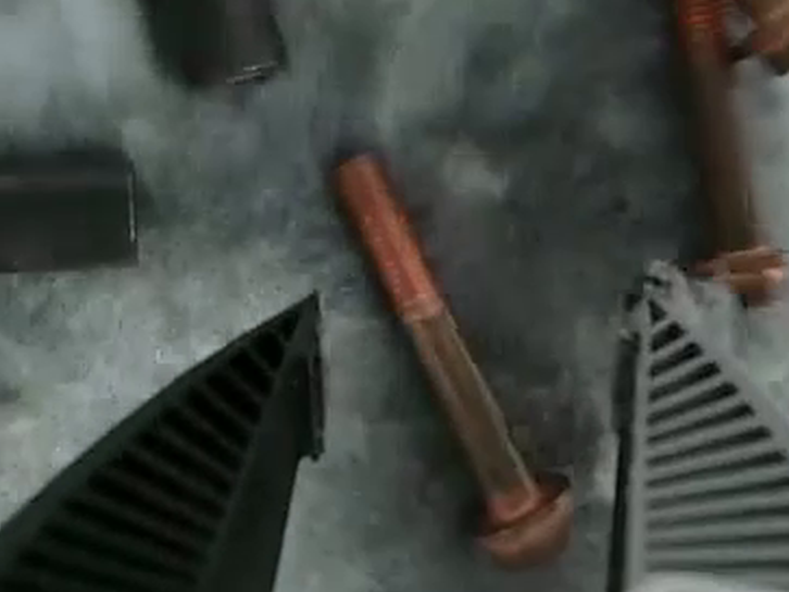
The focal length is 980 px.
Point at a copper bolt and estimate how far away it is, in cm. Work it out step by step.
Position in the image: (431, 344)
Opposite edges: (374, 157), (543, 555)
Span in the image = √((543 − 374)² + (555 − 157)²) = 432 px
Physical span ≈ 7.7 cm
Depth = focal length × physical span / span in the image = 980 × 7.7 / 432 = 17.5 cm
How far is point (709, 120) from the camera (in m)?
0.191
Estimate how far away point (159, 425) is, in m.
0.105
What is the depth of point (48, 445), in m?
0.170
